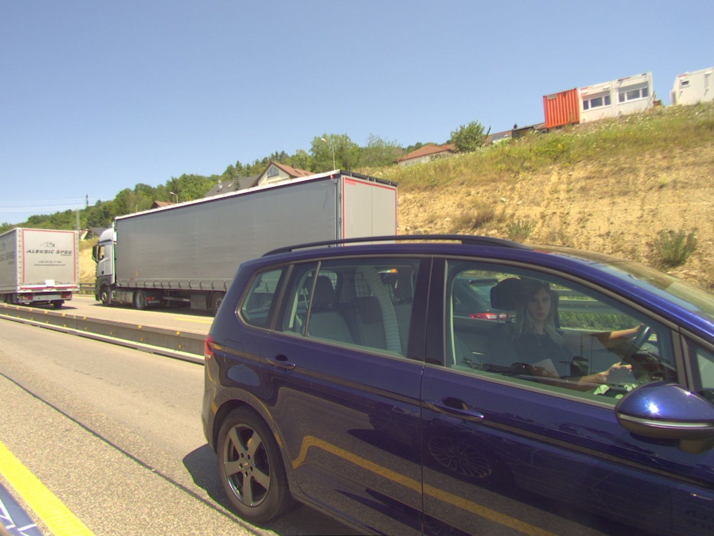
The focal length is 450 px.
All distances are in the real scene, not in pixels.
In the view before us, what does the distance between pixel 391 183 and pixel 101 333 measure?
25.6ft

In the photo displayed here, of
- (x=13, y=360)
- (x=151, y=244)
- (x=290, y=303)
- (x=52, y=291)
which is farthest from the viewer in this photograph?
(x=52, y=291)

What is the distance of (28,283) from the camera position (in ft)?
56.2

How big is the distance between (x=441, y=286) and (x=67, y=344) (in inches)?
412

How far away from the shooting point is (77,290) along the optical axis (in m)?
18.8

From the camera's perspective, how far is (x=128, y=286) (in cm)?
1872

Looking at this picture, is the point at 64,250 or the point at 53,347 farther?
the point at 64,250

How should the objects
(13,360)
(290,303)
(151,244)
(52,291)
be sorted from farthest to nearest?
(52,291) → (151,244) → (13,360) → (290,303)

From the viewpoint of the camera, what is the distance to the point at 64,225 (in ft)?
60.3

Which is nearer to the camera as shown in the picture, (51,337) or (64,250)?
(51,337)

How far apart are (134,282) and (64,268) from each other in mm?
3018

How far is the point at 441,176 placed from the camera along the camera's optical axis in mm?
28479

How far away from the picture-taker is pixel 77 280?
18.5 metres

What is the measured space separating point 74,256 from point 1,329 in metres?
6.28

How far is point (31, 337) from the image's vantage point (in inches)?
432

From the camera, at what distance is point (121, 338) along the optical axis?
364 inches

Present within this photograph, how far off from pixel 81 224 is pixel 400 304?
780 inches

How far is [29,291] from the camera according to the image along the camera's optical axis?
57.0 ft

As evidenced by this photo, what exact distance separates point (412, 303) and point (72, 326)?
11177 millimetres

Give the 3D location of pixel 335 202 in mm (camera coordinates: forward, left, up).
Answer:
(11223, 532, 1620)

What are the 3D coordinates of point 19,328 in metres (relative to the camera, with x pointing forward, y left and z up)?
(12.84, 9.92, -1.75)

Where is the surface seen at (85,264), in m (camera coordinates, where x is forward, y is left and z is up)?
(18.99, 11.76, 0.14)
